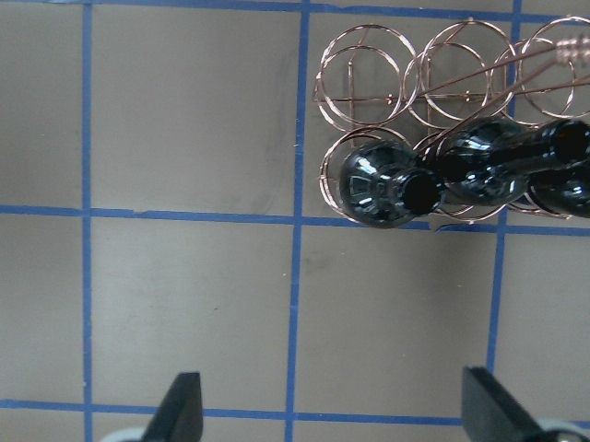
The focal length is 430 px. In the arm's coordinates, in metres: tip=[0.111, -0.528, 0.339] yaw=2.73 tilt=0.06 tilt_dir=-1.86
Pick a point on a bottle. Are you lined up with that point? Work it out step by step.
Bottle: pixel (407, 191)
Where the gripper would land: (310, 260)
Gap right in the picture ≈ 0.049 m
Gap up in the picture ≈ 0.072 m
Picture right, in the arm's axes = (cos(yaw), sin(yaw)) = (cos(2.73), sin(2.73)) = (-0.916, 0.400)
Picture up, in the arm's axes = (-sin(yaw), cos(yaw)) = (-0.400, -0.916)
Move = gap right × picture right + gap up × picture up = 0.049 × (-0.916, 0.400) + 0.072 × (-0.400, -0.916) = (-0.074, -0.046) m
Target = tip + move = (0.111, -0.528) + (-0.074, -0.046) = (0.037, -0.574) m
Length of the move = √((-0.074)² + (-0.046)²) = 0.087 m
Lined up (within 0.02 m)? 0.087 ≥ 0.02, so no
